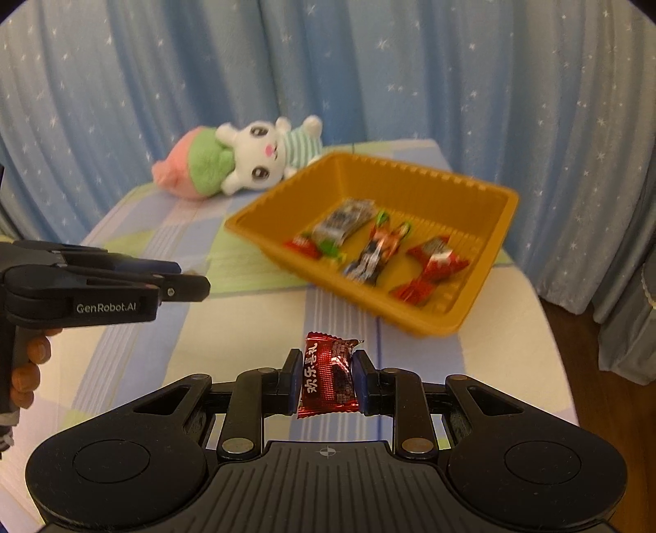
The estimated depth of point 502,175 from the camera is 73 cm.
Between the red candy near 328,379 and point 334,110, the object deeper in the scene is point 334,110.
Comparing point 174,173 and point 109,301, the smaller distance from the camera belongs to point 109,301.
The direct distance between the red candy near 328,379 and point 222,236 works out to 36 cm.
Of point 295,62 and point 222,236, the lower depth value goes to point 222,236.
